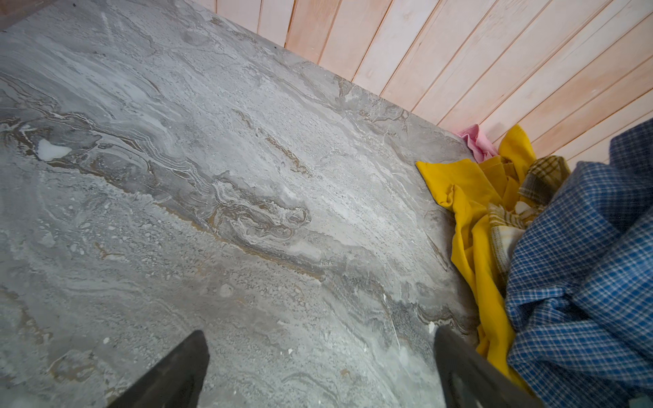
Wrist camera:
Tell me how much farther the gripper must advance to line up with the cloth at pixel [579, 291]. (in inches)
3.4in
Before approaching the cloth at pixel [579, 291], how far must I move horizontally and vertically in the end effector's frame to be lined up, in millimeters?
229mm to the right, 61mm down
